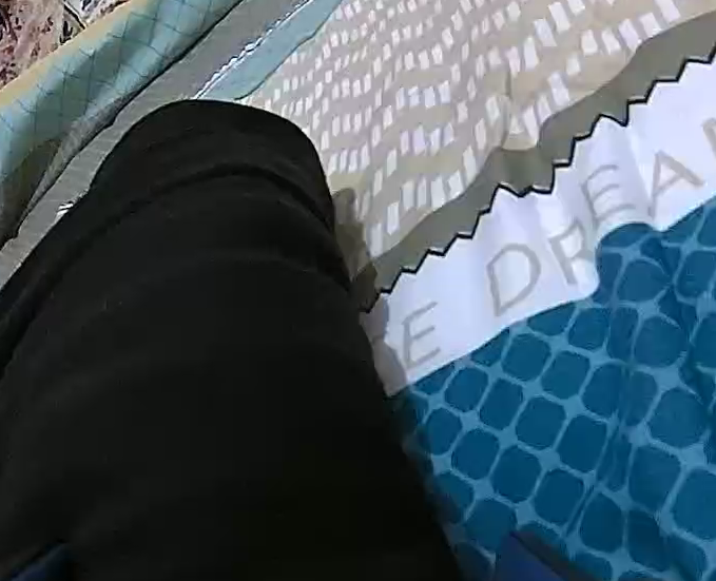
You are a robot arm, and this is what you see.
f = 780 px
**Question:** Distance to the surface at (x=352, y=200) exceeds distance to the surface at (x=636, y=255) by how much?
**Answer:** About 12.3 centimetres.

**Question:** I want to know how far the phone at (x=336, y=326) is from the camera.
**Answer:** I can't see the phone here.

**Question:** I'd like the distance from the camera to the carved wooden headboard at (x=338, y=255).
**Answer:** This photo doesn't show any carved wooden headboard.

